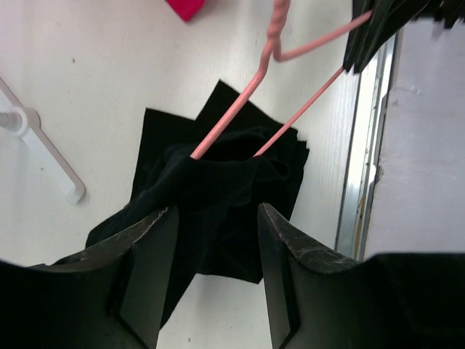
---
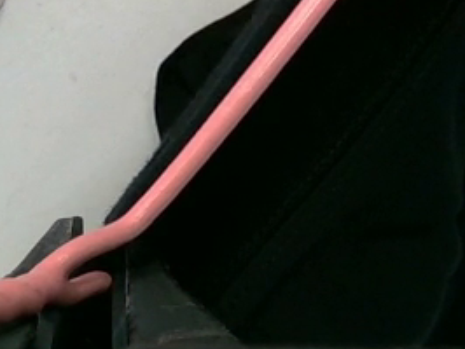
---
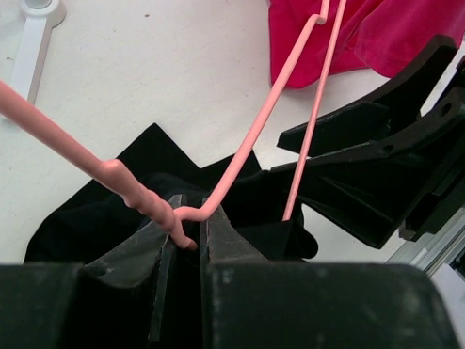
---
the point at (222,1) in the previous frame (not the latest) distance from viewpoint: 0.460 m
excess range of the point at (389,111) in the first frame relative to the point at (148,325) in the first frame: 0.302 m
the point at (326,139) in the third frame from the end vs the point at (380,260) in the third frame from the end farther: The point at (326,139) in the third frame from the end
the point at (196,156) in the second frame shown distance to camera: 0.109 m
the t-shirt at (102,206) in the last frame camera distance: 0.416 m
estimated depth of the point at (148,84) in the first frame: 0.480 m
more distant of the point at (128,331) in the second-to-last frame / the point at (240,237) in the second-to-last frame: The point at (240,237) in the second-to-last frame
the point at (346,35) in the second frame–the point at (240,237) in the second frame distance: 0.047 m
